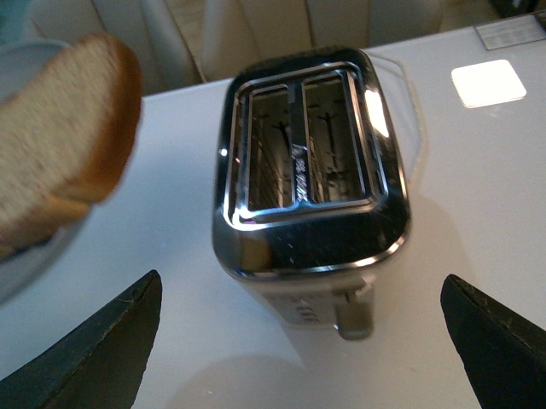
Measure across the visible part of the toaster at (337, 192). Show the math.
Physical size ≈ 15.3 cm
Endpoints: (215, 184), (407, 198)
Size in the image = √((407 − 215)² + (198 − 184)²) = 193 px
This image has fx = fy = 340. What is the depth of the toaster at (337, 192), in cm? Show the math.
Distance from the camera = focal length × physical size / size in the image = 340 × 15.3 / 193 = 27.0 cm
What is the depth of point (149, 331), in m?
0.091
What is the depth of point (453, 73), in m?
0.543
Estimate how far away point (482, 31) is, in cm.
57.4
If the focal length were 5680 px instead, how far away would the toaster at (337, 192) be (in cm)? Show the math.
Distance from the camera = focal length × physical size / size in the image = 5680 × 15.3 / 193 = 450.3 cm
